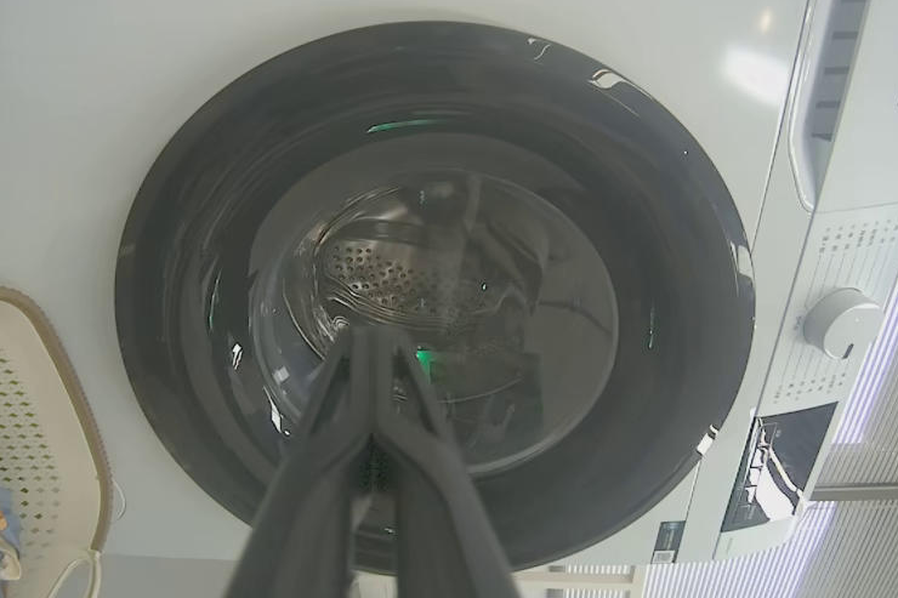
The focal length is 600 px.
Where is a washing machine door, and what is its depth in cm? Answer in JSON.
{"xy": [194, 335], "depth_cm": 47.4}
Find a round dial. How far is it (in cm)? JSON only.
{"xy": [840, 320], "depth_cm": 45.9}
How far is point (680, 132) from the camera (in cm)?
37.8
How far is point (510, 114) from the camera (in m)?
0.389
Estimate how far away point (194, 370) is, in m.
0.486
